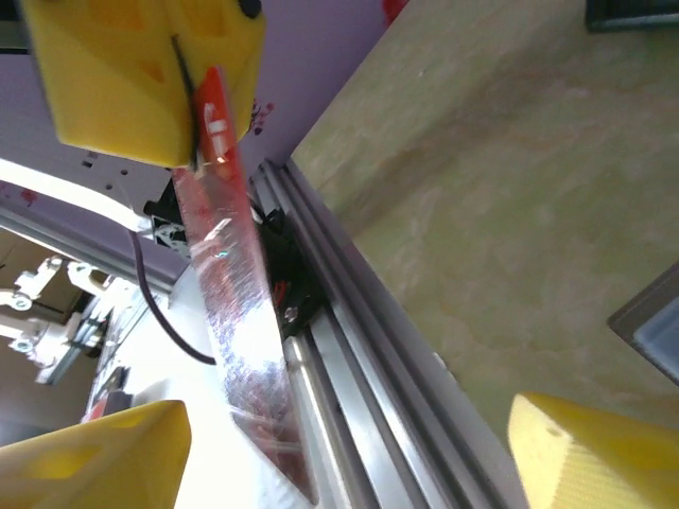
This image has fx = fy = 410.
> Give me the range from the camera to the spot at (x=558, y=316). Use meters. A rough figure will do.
0.22 m.
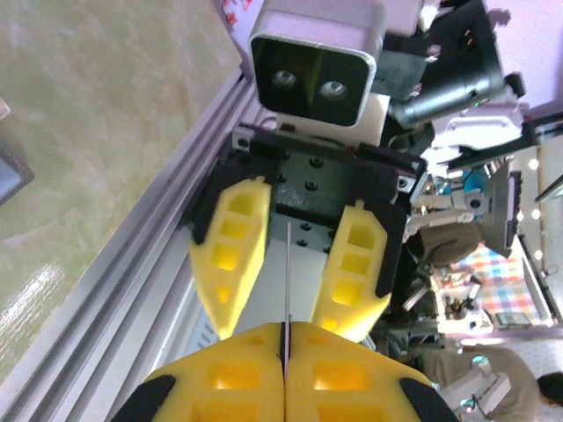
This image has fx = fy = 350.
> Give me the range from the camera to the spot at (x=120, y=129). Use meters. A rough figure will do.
0.34 m.
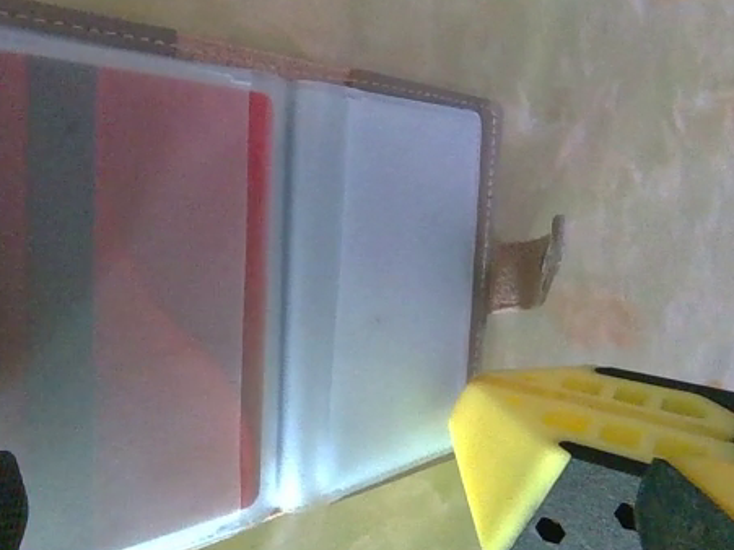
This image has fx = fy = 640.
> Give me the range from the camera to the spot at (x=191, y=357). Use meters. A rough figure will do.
0.12 m.
